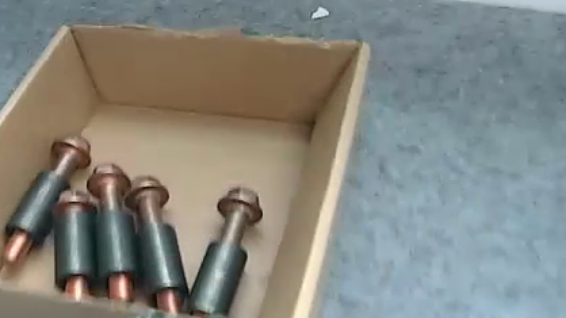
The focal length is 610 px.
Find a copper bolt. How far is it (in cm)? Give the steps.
Location: (241, 211)
Edge pixels: (240, 187), (240, 242)
Size in pixels = 242 − 187 = 55 px
Real size ≈ 2.5 cm
Distance = focal length × real size / size in pixels = 610 × 2.5 / 55 = 27.7 cm
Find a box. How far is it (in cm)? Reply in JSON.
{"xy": [210, 111], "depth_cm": 32.2}
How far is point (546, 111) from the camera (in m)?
0.299
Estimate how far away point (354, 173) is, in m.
0.291
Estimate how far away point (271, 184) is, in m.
0.290
